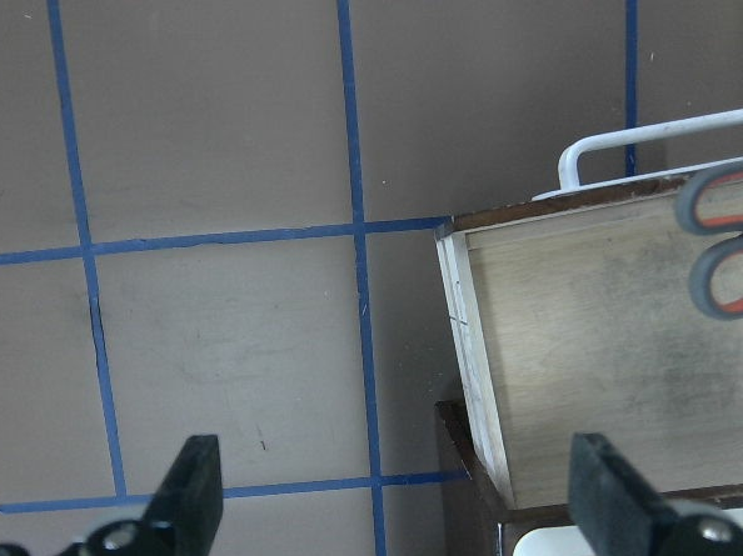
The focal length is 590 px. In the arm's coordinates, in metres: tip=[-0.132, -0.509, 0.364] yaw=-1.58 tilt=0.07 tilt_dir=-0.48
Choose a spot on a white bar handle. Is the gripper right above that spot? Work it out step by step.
White bar handle: pixel (661, 131)
Spot straight below the gripper: (362, 284)
Offset right in the picture ≈ 0.186 m
Offset up in the picture ≈ 0.111 m
Picture right, in the arm's axes = (cos(yaw), sin(yaw)) = (cos(-1.58), sin(-1.58)) = (-0.009, -1.000)
Picture up, in the arm's axes = (-sin(yaw), cos(yaw)) = (1.000, -0.009)
Move = offset right * picture right + offset up * picture up = 0.186 * (-0.009, -1.000) + 0.111 * (1.000, -0.009) = (0.109, -0.187) m
Goal = tip + move = (-0.132, -0.509) + (0.109, -0.187) = (-0.023, -0.696) m
Distance to move = sqrt(0.109^2 + (-0.187)^2) = 0.216 m
Lined up (within 0.02 m)? 0.216 >= 0.02, so no
